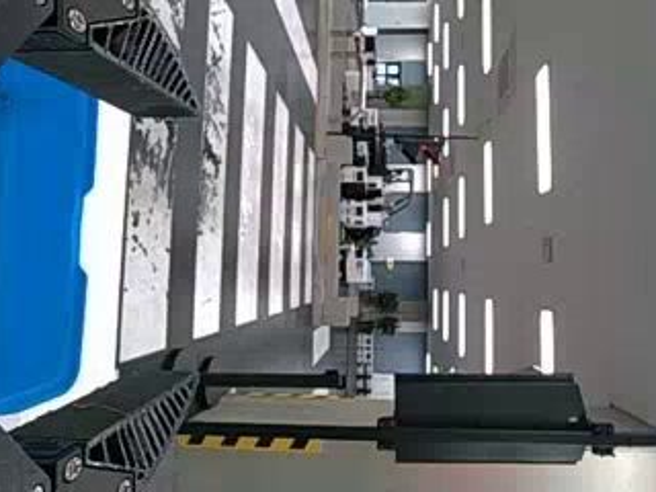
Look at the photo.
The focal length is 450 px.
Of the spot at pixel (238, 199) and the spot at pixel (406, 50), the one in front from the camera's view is the spot at pixel (238, 199).
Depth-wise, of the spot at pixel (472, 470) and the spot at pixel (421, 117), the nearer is the spot at pixel (472, 470).
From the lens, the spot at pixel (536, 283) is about 456 cm away.
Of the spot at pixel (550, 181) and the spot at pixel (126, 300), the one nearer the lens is the spot at pixel (126, 300).
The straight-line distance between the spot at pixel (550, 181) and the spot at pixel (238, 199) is 298 cm.
